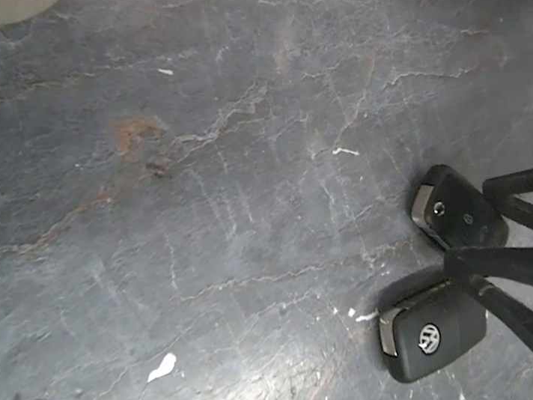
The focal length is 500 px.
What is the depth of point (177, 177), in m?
0.196
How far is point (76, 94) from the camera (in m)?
0.179
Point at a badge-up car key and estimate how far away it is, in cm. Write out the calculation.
Location: (432, 327)
Opposite edges: (400, 301), (454, 360)
Span in the image = √((454 − 400)² + (360 − 301)²) = 80 px
Real span ≈ 4.0 cm
Distance = focal length × real span ÷ span in the image = 500 × 4.0 ÷ 80 = 25.0 cm
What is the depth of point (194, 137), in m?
0.201
